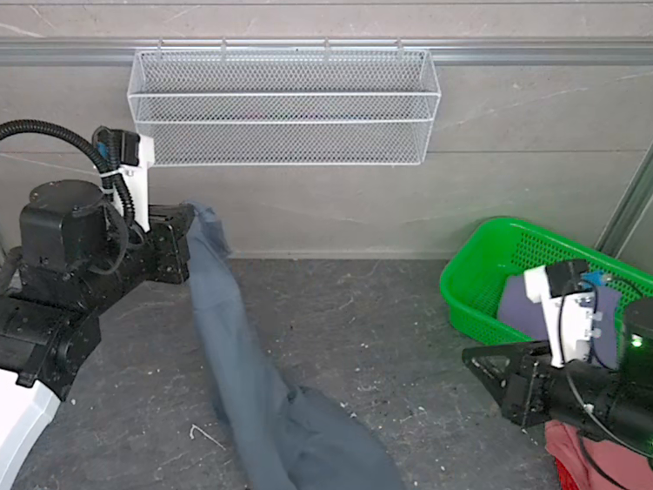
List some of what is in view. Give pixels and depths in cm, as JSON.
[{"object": "folded red t shirt", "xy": [571, 486], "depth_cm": 88.8}]
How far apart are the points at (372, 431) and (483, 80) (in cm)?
57.2
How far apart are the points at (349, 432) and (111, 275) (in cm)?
53.8
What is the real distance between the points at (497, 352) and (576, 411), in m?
0.089
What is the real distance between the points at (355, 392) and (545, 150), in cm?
52.4
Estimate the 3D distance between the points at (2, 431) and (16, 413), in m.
0.015
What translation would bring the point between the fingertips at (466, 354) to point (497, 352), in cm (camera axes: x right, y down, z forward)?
1.3, -0.6, -5.4
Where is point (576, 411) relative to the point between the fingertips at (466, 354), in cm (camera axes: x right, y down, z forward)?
5.7, 4.0, -11.6
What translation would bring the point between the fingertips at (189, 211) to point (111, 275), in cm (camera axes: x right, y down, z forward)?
-4.9, 7.8, -13.7
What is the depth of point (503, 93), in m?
1.006
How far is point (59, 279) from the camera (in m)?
0.499
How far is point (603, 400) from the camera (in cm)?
52.6
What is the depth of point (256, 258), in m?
1.215
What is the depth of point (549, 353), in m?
0.550
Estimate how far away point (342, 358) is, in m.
1.102
